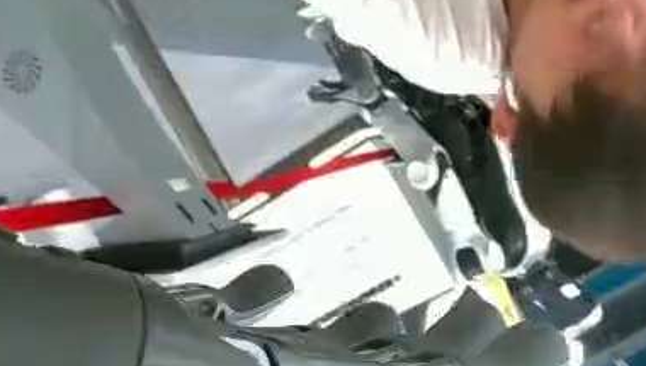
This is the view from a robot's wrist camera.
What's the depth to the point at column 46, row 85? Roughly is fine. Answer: Measured from the camera, the point at column 46, row 85 is 1.5 m away.
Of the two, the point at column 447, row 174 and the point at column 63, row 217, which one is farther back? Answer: Of the point at column 447, row 174 and the point at column 63, row 217, the camera is farther from the point at column 447, row 174.
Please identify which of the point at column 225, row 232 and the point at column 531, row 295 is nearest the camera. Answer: Between the point at column 531, row 295 and the point at column 225, row 232, the nearer to the camera turns out to be the point at column 225, row 232.
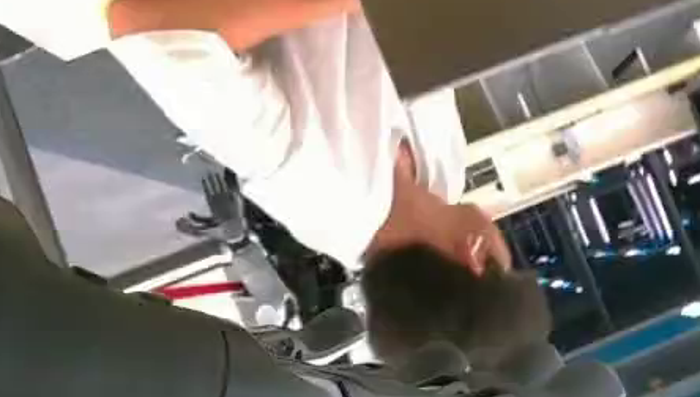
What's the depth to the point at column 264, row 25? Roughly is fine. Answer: Measured from the camera, the point at column 264, row 25 is 0.7 m away.
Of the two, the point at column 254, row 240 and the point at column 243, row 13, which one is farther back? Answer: Of the point at column 254, row 240 and the point at column 243, row 13, the camera is farther from the point at column 254, row 240.
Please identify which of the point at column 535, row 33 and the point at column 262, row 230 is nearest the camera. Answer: Between the point at column 262, row 230 and the point at column 535, row 33, the nearer to the camera turns out to be the point at column 535, row 33.
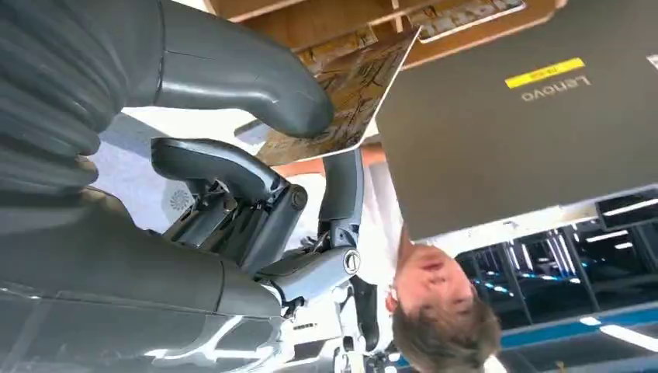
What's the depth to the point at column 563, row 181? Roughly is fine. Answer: Measured from the camera, the point at column 563, row 181 is 0.3 m away.
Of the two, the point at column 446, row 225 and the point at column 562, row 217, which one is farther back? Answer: Of the point at column 446, row 225 and the point at column 562, row 217, the camera is farther from the point at column 562, row 217.
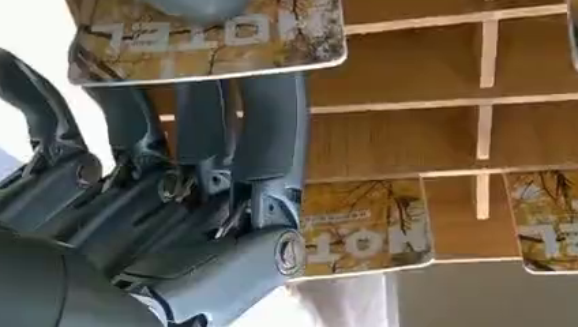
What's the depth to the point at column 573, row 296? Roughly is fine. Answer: Measured from the camera, the point at column 573, row 296 is 0.3 m away.
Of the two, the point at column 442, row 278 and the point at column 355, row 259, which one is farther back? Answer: Of the point at column 442, row 278 and the point at column 355, row 259, the camera is farther from the point at column 442, row 278.
